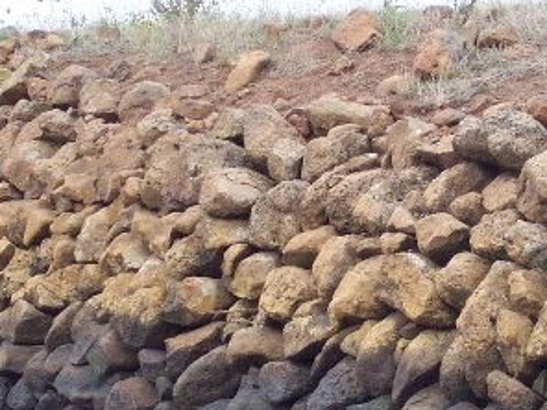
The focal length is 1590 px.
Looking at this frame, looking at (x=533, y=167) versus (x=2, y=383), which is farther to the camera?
(x=2, y=383)

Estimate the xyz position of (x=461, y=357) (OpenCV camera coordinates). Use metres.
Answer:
(1.10, 0.90, 9.32)

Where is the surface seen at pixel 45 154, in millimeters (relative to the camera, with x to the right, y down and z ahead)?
(-2045, -456, 14485)

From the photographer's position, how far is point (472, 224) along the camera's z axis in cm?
999

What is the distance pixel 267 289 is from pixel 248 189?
41.3 inches

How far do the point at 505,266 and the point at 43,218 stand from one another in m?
5.43

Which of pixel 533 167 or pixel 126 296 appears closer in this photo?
pixel 533 167

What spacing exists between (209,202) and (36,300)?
216 centimetres

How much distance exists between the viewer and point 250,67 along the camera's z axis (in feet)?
46.9

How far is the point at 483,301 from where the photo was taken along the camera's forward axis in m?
9.34

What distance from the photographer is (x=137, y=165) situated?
1328 centimetres

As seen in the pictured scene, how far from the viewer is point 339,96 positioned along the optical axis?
12708 mm

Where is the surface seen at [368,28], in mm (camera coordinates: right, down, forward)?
(863, -1599, 14417)

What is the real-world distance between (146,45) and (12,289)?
12.3ft

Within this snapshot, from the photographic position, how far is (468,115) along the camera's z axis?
1124 centimetres

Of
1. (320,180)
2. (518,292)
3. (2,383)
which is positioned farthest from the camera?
(2,383)

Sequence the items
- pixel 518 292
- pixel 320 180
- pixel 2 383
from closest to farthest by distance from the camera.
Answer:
pixel 518 292 → pixel 320 180 → pixel 2 383

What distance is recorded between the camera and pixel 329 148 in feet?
38.0

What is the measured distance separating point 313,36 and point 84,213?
3122 mm

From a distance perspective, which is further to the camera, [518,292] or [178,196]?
[178,196]

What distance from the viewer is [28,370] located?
1299 cm

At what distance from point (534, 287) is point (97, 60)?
8.32 m

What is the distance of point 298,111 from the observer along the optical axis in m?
12.5
